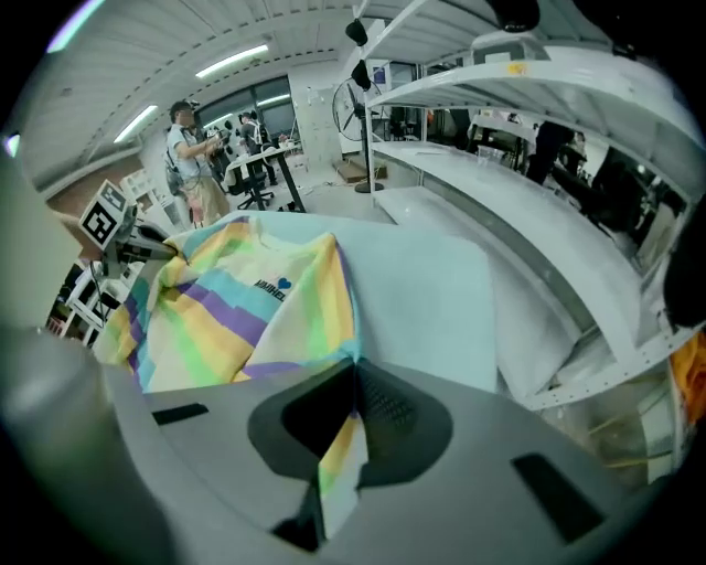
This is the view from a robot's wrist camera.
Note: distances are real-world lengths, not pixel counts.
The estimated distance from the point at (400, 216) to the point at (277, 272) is 121.2 centimeters.
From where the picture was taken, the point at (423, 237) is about 21.6 centimeters away.
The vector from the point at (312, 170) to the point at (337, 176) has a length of 101.1 centimeters.
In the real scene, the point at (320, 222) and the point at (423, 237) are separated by 17.0 centimeters, point to point.
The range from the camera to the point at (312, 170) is 334.7 centimeters.
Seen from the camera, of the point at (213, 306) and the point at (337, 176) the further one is the point at (337, 176).
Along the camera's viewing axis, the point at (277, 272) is 18.5 centimeters out.
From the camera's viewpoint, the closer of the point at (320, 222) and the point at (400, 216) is the point at (320, 222).
